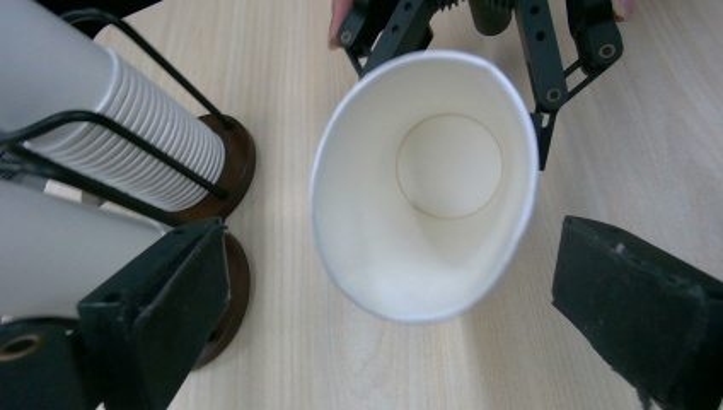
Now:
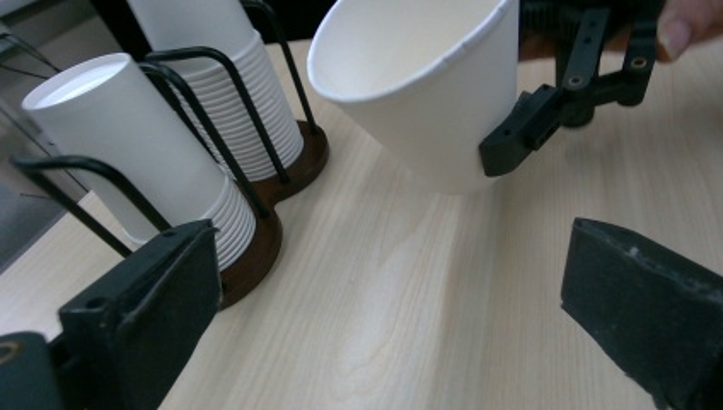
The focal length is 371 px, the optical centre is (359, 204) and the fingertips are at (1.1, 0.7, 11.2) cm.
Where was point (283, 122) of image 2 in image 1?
[192, 138]
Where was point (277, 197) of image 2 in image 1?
[222, 215]
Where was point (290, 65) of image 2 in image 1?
[158, 60]
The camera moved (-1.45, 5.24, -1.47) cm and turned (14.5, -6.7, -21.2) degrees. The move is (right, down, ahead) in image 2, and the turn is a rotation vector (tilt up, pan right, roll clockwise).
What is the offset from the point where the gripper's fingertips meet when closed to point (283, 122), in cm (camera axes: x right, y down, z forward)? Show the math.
In image 1: (192, 138)
Lens distortion: small
With the camera's turn undone = (192, 138) rotated by (-14.5, 6.7, 21.2) degrees = (261, 187)
Disparity in y = 187 - 122 = 65 px
Pixels from centre = 187 - 204 = -17 px
Depth = (focal length · move down - pixels from centre · move ahead) / disparity = (371 · 5.24 - (-17) · (-1.47)) / 65 = (1944.04 - 24.99) / 65 = 1919.05 / 65 = 29.5 cm
Right of the camera = (x - centre x) · depth / focal length = (283 - 359) · 29.5 / 371 = -6.0 cm
Down from the camera = (y - centre y) · depth / focal length = (122 - 204) · 29.5 / 371 = -6.5 cm
From the fingertips = (right, down, depth) - fingertips = (-6.0, -6.5, 29.5) - (1.1, 0.7, 11.2) = (-7.1, -7.2, 18.3) cm
Between the fingers? no
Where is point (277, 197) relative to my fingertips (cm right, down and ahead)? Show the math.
In image 1: (222, 215)
Lens distortion: small
With the camera's turn undone = (222, 215) rotated by (-14.5, 6.7, 21.2) degrees = (254, 265)
Disparity in y = 265 - 197 = 68 px
Pixels from centre = 265 - 204 = 61 px
Depth = (focal length · move down - pixels from centre · move ahead) / disparity = (371 · 5.24 - 61 · (-1.47)) / 68 = (1944.04 - (-89.67)) / 68 = 2033.71 / 68 = 29.9 cm
Right of the camera = (x - centre x) · depth / focal length = (277 - 359) · 29.9 / 371 = -6.6 cm
Down from the camera = (y - centre y) · depth / focal length = (197 - 204) · 29.9 / 371 = -0.6 cm
From the fingertips = (right, down, depth) - fingertips = (-6.6, -0.6, 29.9) - (1.1, 0.7, 11.2) = (-7.7, -1.3, 18.7) cm
Between the fingers? no
